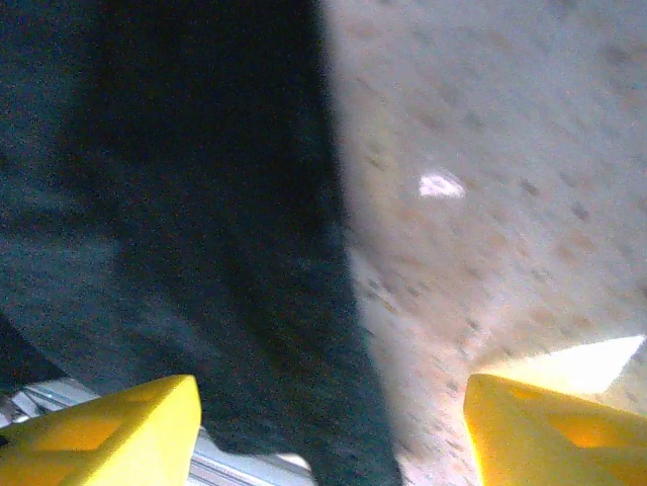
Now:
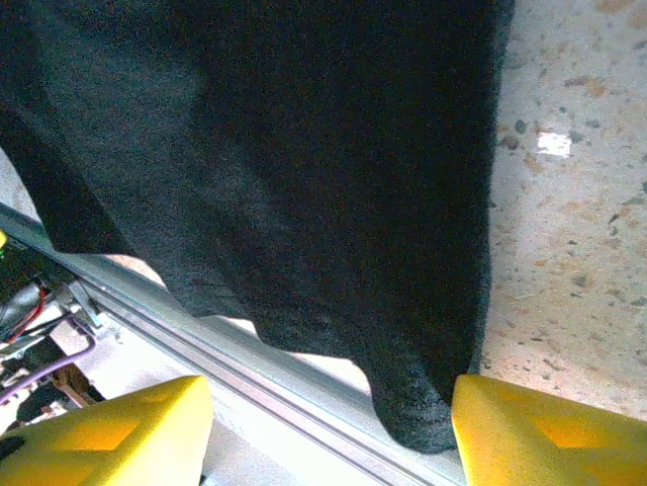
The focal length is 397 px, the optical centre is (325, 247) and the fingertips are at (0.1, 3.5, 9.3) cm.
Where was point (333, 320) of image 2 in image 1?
[272, 423]
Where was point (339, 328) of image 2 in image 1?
[279, 429]
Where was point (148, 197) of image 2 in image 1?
[83, 338]
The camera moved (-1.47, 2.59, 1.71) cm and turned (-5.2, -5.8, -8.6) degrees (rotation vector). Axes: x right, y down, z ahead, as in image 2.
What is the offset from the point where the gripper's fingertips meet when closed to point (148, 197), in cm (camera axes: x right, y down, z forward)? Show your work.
In image 1: (83, 338)
Lens distortion: small
With the camera's turn undone = (83, 338) rotated by (5.2, 5.8, 8.6) degrees = (130, 265)
Parallax in y = 265 − 197 = 68 px
Pixels from centre = 265 − 247 = 18 px
Depth = (focal length × move down − pixels from centre × move ahead) ÷ parallax = (397 × 2.59 − 18 × 1.71) ÷ 68 = (1028.23 − 30.78) ÷ 68 = 997.45 ÷ 68 = 14.7 cm
Right of the camera = (x − centre x) × depth ÷ focal length = (148 − 325) × 14.7 ÷ 397 = -6.6 cm
Down from the camera = (y − centre y) × depth ÷ focal length = (197 − 247) × 14.7 ÷ 397 = -1.9 cm
Offset = (right, down, depth) − fingertips = (-6.6, -1.9, 14.7) − (0.1, 3.5, 9.3) = (-6.7, -5.4, 5.4) cm
Between the fingers? no
